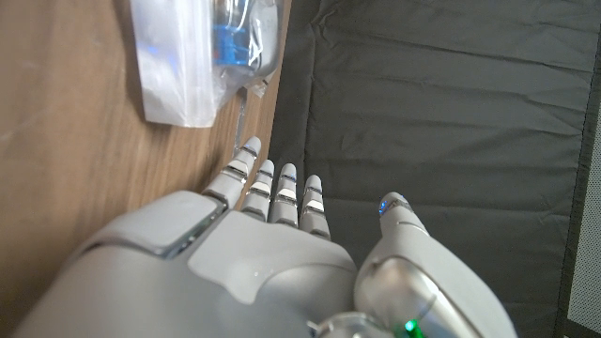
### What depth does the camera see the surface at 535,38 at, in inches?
21.7 inches

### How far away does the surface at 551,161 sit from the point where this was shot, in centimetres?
56.5 centimetres

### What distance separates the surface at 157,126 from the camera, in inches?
4.2 inches

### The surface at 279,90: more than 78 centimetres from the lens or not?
nope

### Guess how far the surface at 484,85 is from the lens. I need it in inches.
21.5 inches

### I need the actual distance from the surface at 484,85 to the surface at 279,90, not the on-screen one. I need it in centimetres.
53.3 centimetres

